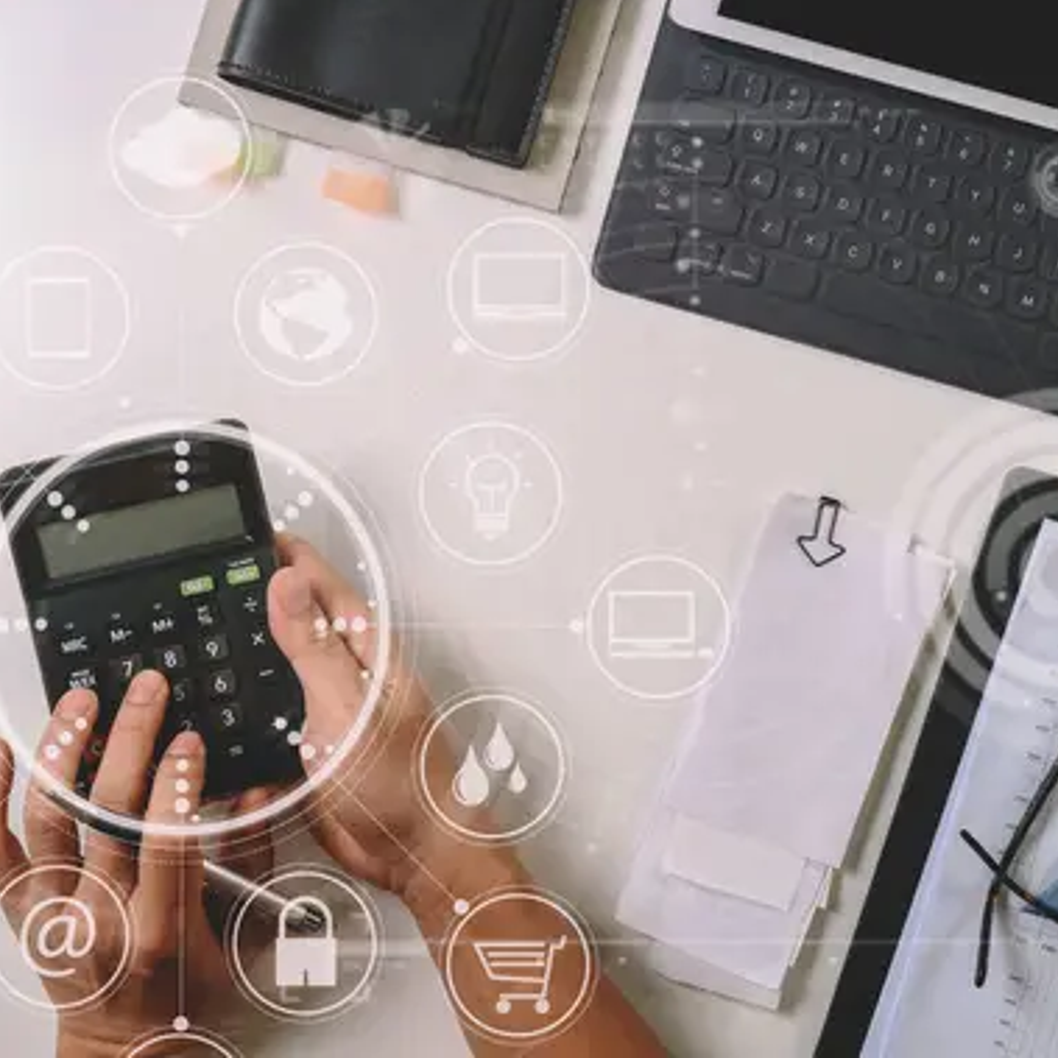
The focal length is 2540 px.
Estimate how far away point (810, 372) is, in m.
0.953
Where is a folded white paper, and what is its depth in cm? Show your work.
Location: (808, 685)
Endpoints: (749, 836), (872, 523)
Apparent size = √((872 - 749)² + (836 - 523)²) = 336 px
Actual size ≈ 12.4 cm
Distance from the camera = focal length × actual size / apparent size = 2540 × 12.4 / 336 = 93.7 cm
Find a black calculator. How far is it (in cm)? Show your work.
Location: (163, 595)
Endpoints: (90, 456), (261, 783)
Apparent size = √((261 - 90)² + (783 - 456)²) = 369 px
Actual size ≈ 13.5 cm
Distance from the camera = focal length × actual size / apparent size = 2540 × 13.5 / 369 = 92.9 cm
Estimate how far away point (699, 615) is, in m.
0.945
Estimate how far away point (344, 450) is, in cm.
95.3
